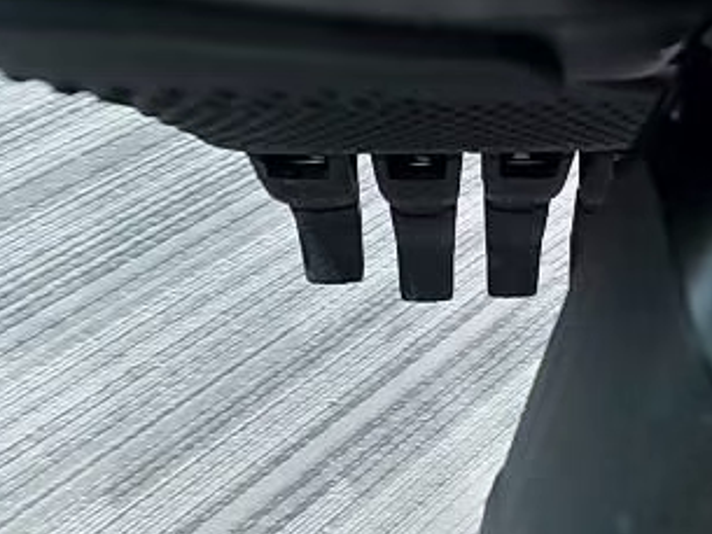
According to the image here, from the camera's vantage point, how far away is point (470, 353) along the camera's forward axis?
25.15 inches

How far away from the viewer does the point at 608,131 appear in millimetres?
81

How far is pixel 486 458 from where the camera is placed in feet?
2.039

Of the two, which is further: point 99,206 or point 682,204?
point 99,206

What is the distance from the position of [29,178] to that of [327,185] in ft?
1.901

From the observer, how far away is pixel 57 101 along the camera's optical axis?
26.14 inches

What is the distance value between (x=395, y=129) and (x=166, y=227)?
1.915 feet

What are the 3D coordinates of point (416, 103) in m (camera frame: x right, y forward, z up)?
(0.007, 0.079, 0.018)

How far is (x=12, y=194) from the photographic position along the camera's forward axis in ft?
2.129

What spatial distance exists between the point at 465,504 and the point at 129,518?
0.867 feet

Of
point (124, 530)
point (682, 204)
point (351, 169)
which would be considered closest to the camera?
point (682, 204)

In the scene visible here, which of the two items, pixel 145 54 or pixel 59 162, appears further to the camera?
pixel 59 162

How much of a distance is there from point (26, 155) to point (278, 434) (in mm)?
318

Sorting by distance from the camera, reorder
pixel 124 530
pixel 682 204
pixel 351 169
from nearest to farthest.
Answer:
1. pixel 682 204
2. pixel 351 169
3. pixel 124 530

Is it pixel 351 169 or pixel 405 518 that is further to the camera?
pixel 405 518

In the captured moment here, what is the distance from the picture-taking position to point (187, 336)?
62.9 centimetres

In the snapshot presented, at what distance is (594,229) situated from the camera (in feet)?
0.250

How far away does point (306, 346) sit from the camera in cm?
63.2

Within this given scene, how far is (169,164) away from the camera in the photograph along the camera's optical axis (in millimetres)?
658

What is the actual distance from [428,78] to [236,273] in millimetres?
581

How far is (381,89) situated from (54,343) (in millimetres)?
602

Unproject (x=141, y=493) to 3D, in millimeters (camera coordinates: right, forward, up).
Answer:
(-161, 604, -174)

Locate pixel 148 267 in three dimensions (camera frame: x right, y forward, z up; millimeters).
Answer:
(-169, 640, 2)
